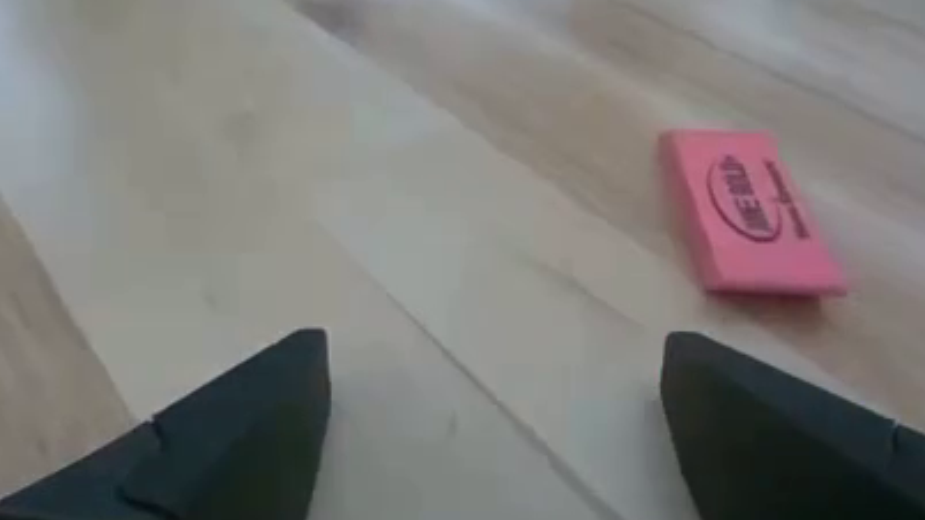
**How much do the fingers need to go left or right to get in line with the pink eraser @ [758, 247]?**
4.6 centimetres to the right

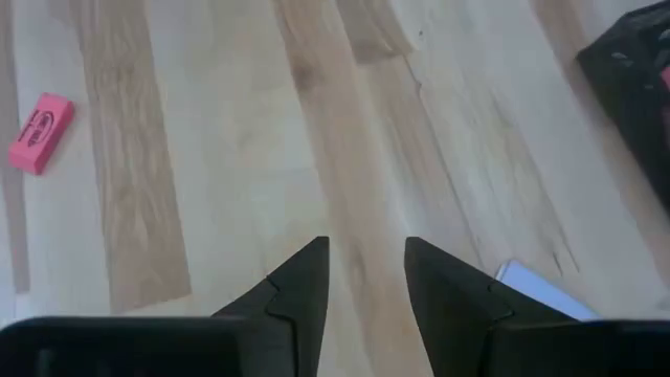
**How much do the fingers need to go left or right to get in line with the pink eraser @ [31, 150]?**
19.6 centimetres to the left

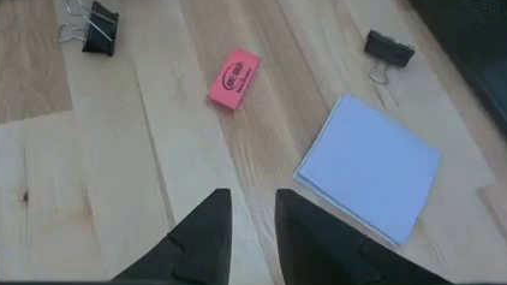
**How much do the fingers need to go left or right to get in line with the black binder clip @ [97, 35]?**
8.8 centimetres to the left

